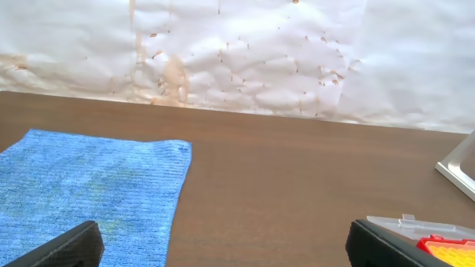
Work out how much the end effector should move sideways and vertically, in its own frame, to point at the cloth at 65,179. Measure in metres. Left: 0.232 metres; down: 0.134 metres.
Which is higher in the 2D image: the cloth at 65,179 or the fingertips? The cloth at 65,179.
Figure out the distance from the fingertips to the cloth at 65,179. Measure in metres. Around 0.341 metres.
